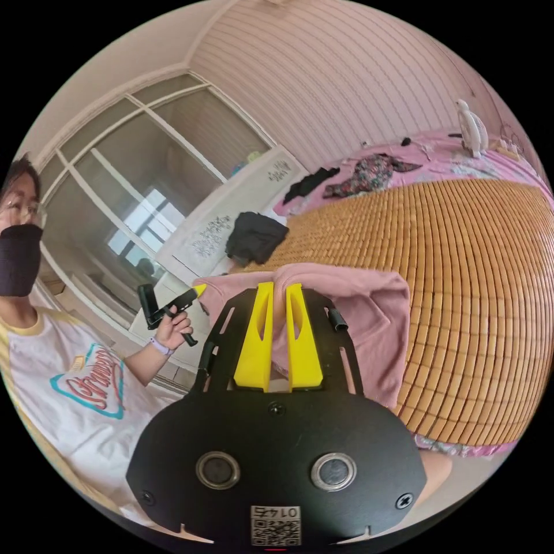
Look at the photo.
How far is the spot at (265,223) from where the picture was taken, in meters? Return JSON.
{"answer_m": 1.050}

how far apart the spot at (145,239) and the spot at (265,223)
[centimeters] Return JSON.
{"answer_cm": 105.9}

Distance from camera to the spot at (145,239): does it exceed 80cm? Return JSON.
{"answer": true}

